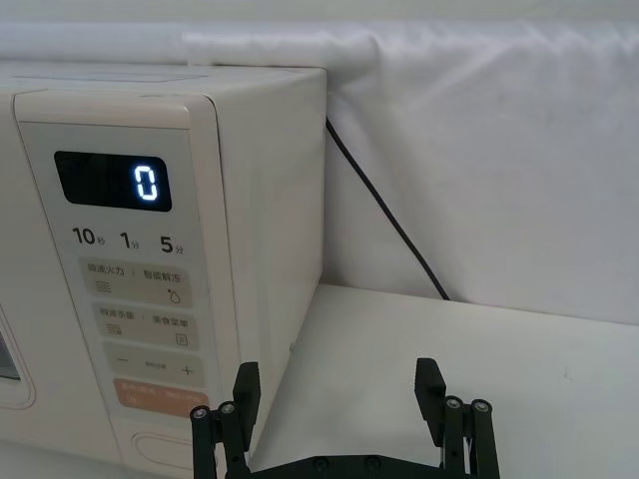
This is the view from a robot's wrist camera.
Prompt: the depth at the spot at pixel (616, 138)?
Response: Around 359 mm

Prompt: Could you tell me how far apart the spot at pixel (210, 60) and the display at (113, 180) really are?
Response: Around 301 mm

Prompt: Check: the display at (113, 180) nearer than 80 mm to camera? Reply YES or NO.
Response: NO

Prompt: what is distance of the spot at pixel (210, 60) to the camera
Response: Around 415 mm

Prompt: what is distance of the spot at pixel (368, 329) to the camera
Response: Around 432 mm

Prompt: what is distance of the spot at pixel (220, 216) to the camera
Response: Around 179 mm

